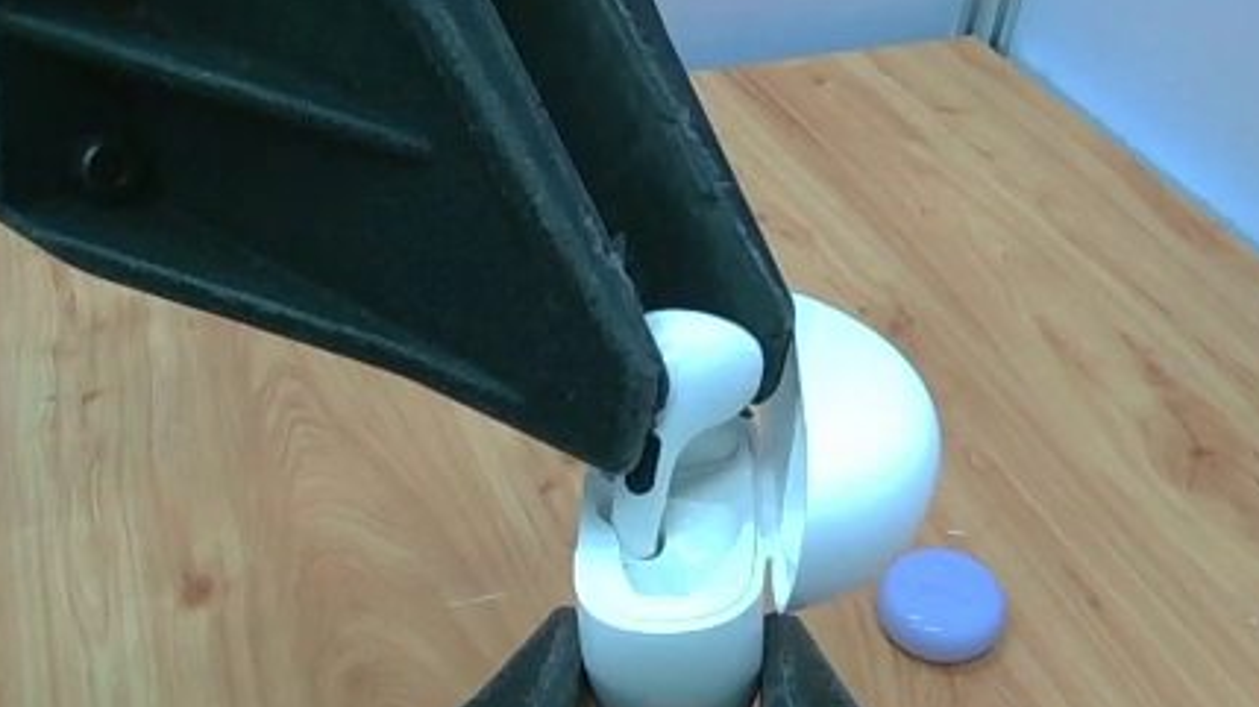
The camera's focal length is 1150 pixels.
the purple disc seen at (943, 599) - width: 4.8 cm.
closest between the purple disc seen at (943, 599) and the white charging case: The white charging case.
